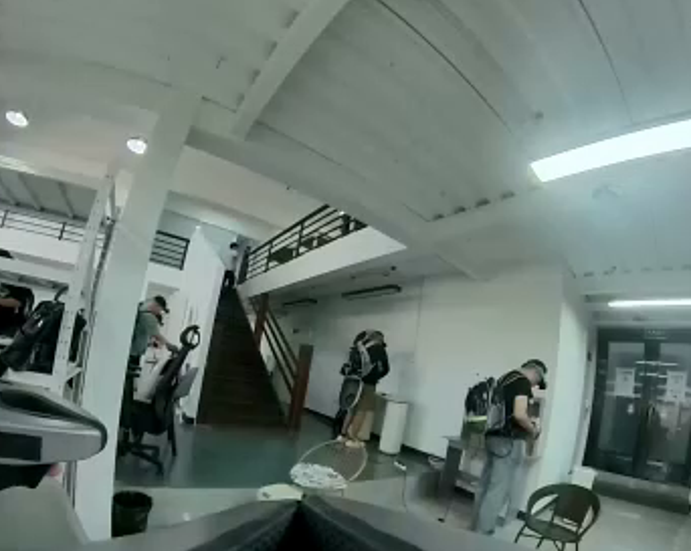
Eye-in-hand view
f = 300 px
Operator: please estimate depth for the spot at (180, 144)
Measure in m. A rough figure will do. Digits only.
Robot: 1.77
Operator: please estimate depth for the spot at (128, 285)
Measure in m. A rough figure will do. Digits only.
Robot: 1.46
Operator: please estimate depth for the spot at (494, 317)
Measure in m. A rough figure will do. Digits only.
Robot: 3.57
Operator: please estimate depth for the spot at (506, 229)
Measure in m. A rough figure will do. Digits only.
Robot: 2.97
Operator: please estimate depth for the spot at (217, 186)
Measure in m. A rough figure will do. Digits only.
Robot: 7.24
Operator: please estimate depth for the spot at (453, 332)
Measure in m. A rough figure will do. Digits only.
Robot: 3.92
